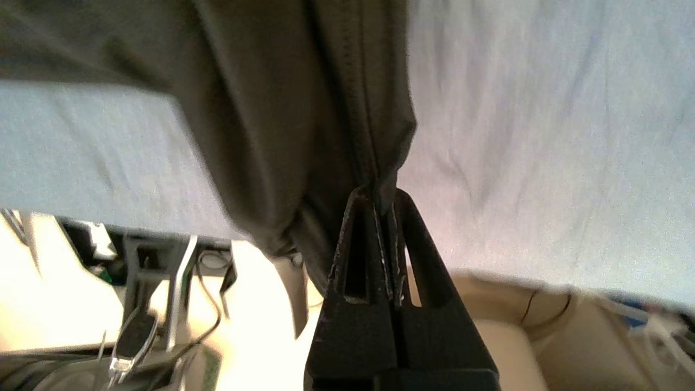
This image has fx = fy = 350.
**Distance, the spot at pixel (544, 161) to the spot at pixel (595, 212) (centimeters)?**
Around 5.3 centimeters.

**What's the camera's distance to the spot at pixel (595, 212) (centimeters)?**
19.8 centimeters.

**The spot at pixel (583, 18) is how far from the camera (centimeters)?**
I'd say 14.0 centimeters.

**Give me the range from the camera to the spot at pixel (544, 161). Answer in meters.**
Somewhere near 0.178 meters.

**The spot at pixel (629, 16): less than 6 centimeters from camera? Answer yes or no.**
No

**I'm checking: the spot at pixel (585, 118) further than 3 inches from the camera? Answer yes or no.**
Yes

